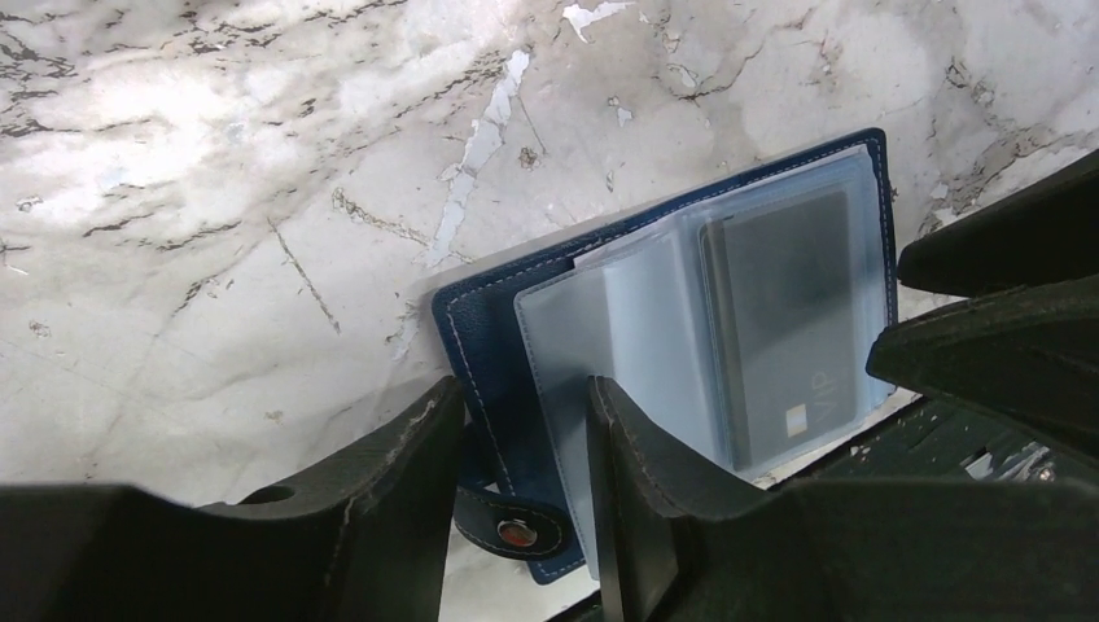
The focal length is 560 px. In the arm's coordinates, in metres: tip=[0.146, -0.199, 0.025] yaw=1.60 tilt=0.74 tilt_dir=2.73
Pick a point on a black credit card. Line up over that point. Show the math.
Black credit card: at (776, 252)
Where the gripper would land: (515, 376)
Error right in the picture ≈ 0.087 m
Error up in the picture ≈ 0.032 m
Picture right, in the arm's axes = (cos(yaw), sin(yaw)) = (cos(1.60), sin(1.60)) = (-0.029, 1.000)
Picture up, in the arm's axes = (-sin(yaw), cos(yaw)) = (-1.000, -0.029)
Move = error right × picture right + error up × picture up = 0.087 × (-0.029, 1.000) + 0.032 × (-1.000, -0.029) = (-0.035, 0.086) m
Goal = tip + move = (0.146, -0.199) + (-0.035, 0.086) = (0.111, -0.113) m
Length of the move = √((-0.035)² + 0.086²) = 0.093 m
Lined up before the move (within 0.02 m)? 0.093 ≥ 0.02, so no
